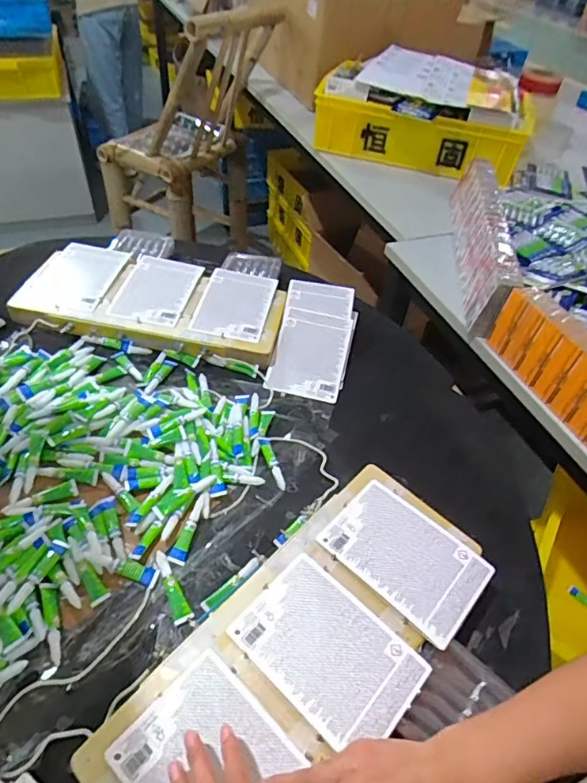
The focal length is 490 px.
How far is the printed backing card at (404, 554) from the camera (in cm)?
55.5
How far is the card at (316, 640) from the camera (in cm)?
47.9
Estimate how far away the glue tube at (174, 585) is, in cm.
54.0
